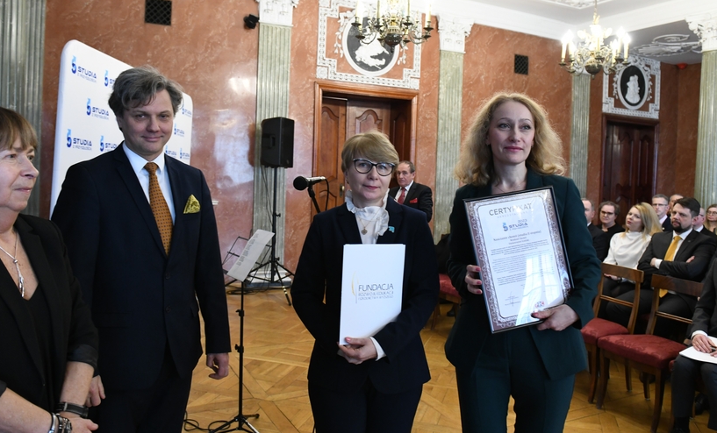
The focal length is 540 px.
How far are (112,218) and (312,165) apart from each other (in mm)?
5696

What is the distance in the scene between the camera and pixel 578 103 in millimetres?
8945

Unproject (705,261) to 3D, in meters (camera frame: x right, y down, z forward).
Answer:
(2.79, 0.36, 4.37)

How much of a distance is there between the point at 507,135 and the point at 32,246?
1.34m

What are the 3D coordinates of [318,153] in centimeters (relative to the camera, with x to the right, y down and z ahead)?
(-56, -87, 745)

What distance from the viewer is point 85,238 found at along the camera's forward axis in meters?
1.56

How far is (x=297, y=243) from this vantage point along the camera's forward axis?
7.31 m

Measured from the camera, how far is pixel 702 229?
5.29m

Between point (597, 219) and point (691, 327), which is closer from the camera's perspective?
point (691, 327)

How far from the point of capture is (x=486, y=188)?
1751 millimetres

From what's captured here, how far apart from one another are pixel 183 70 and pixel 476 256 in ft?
19.4

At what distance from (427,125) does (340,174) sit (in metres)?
1.46

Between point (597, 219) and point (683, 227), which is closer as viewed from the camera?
point (683, 227)

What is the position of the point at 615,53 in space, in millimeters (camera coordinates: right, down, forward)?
(2927, -1863, 6159)

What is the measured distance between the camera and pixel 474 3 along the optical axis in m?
8.01

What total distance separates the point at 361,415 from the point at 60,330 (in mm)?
859

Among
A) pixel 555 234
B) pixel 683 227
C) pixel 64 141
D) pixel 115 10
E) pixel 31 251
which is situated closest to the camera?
pixel 31 251

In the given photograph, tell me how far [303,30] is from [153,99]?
5848 mm

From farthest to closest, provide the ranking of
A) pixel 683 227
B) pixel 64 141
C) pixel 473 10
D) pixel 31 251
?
pixel 473 10, pixel 683 227, pixel 64 141, pixel 31 251

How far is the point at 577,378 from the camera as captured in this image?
4.13 m

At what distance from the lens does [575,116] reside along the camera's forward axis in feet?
29.3

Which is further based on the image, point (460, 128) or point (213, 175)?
point (460, 128)

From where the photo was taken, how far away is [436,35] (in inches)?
309
